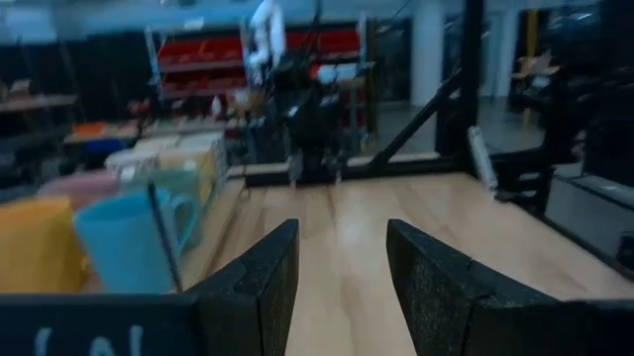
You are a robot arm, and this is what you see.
measured depth of the surface at (302, 159) (centimetres): 78.2
measured depth of the surface at (474, 275) (centimetres): 6.8
measured depth of the surface at (434, 261) (centimetres): 7.5
measured depth of the surface at (152, 176) (centimetres): 44.5
measured depth of the surface at (396, 24) (centimetres): 432.9
